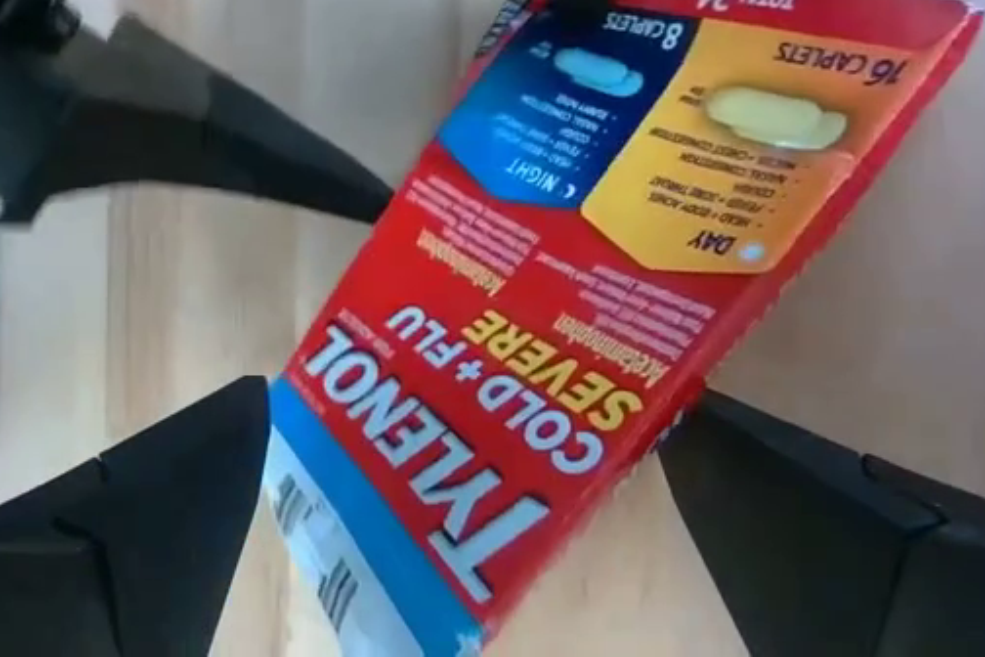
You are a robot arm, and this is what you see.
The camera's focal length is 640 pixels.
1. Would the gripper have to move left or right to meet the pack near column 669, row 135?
right
